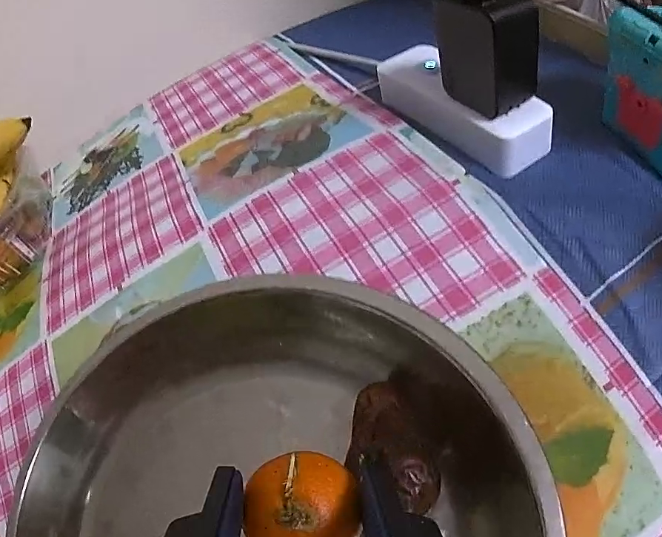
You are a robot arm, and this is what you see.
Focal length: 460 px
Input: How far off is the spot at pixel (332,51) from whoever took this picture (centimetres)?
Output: 36.8 cm.
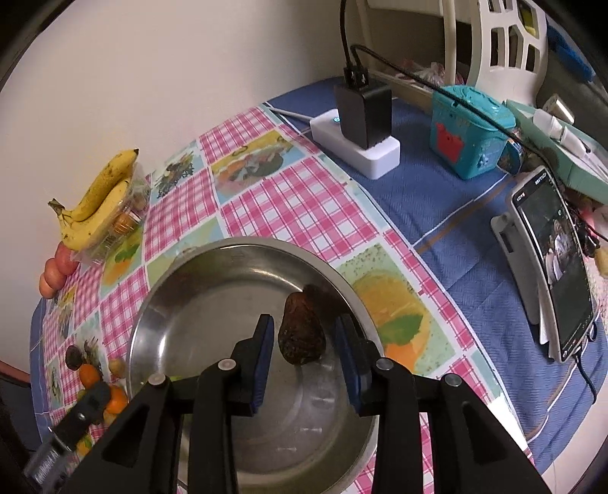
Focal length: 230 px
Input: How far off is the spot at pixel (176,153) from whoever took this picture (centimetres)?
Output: 36.7 cm.
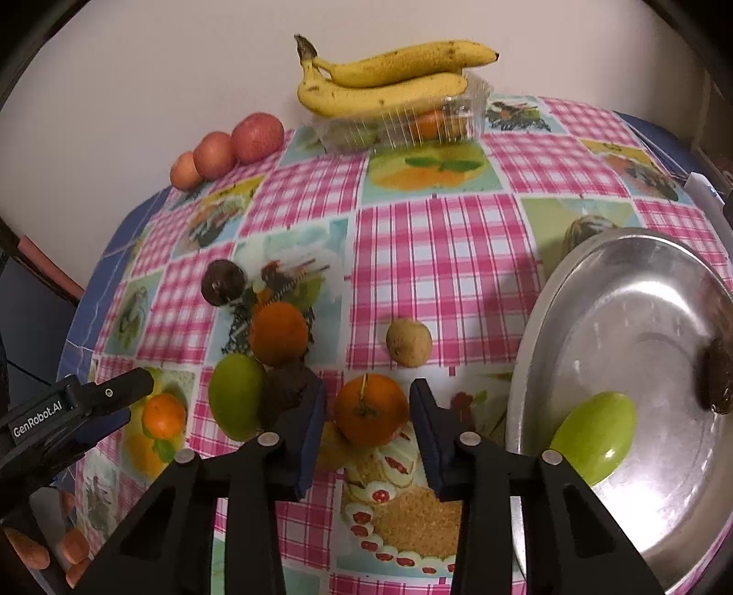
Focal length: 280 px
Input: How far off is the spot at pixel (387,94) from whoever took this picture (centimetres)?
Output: 19.6 cm.
